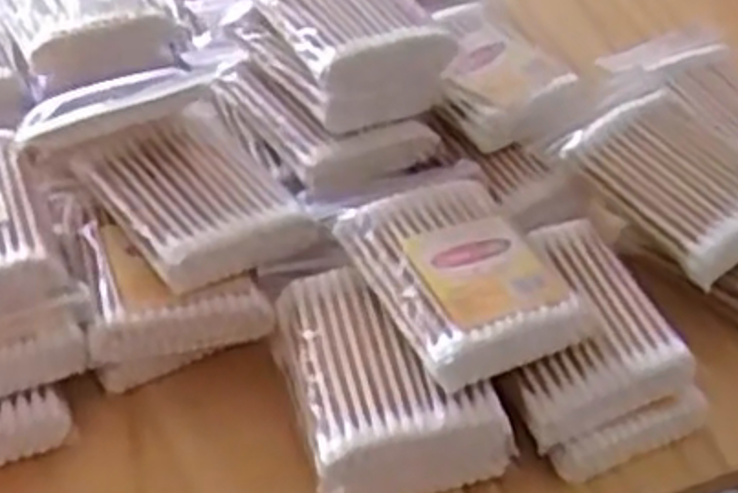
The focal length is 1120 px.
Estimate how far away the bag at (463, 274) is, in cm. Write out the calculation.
Opposite edges: (404, 190), (525, 364)
Real span ~ 6.7 cm
Apparent span = sqrt((525 - 404)**2 + (364 - 190)**2) = 212 px
Distance from the camera = focal length * real span / apparent span = 1120 * 6.7 / 212 = 35.4 cm
